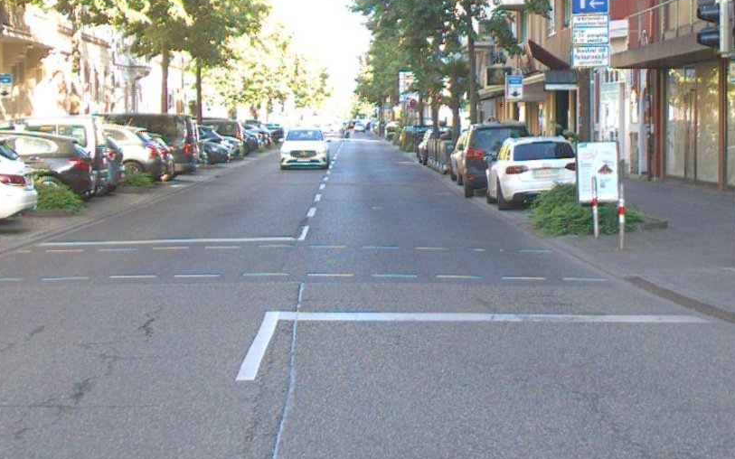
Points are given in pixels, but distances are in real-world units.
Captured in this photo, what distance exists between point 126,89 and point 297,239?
186 ft

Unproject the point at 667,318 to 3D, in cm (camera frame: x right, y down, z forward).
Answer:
(262, 74, 1268)

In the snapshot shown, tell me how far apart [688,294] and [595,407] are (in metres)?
5.99

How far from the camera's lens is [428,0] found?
155 ft

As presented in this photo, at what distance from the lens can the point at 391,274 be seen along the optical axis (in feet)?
54.4

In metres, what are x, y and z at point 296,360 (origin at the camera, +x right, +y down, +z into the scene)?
(-0.47, 0.85, 10.08)

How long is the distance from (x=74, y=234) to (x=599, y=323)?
1330 cm

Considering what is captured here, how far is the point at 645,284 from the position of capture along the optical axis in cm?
1548

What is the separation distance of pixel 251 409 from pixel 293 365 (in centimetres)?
170

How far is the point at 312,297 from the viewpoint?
1394 cm

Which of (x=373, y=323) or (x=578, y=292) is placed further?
(x=578, y=292)

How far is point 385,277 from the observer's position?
53.0ft

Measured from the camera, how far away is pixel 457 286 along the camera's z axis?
49.8 feet

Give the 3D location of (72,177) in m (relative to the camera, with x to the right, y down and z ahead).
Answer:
(-5.78, -0.98, 29.23)

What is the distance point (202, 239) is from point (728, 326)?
438 inches

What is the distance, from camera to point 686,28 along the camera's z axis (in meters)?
34.1

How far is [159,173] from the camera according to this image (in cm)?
3947

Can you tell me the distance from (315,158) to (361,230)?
32.2 m

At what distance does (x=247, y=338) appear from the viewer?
1126 centimetres
